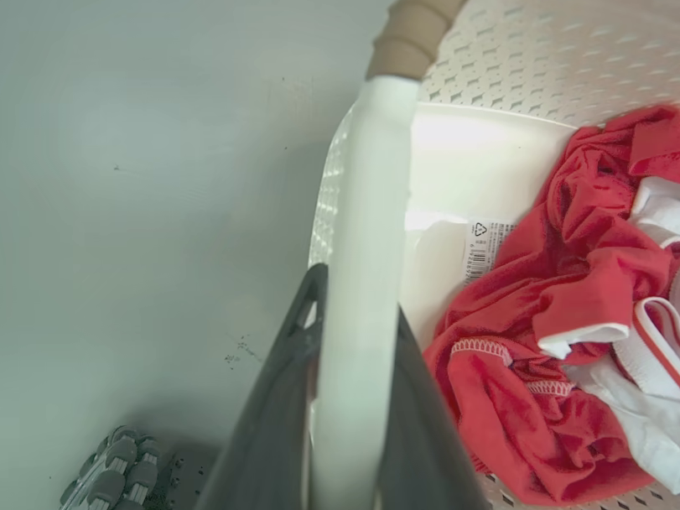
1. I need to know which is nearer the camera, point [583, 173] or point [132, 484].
Point [583, 173].
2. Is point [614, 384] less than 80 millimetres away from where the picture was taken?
No.
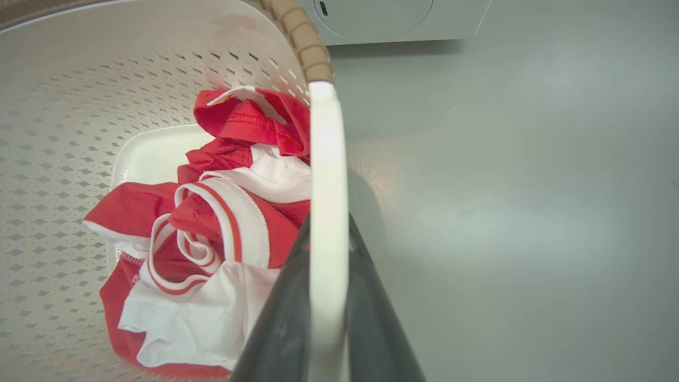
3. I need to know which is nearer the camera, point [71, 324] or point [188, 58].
Point [188, 58].
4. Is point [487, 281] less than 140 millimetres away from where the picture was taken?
No.
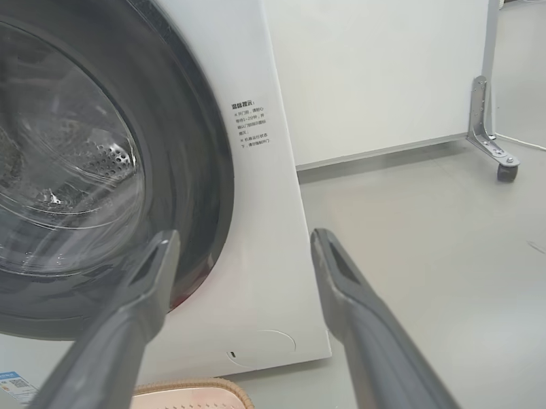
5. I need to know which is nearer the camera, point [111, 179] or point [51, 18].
Point [51, 18].
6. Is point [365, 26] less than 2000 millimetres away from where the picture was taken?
Yes.
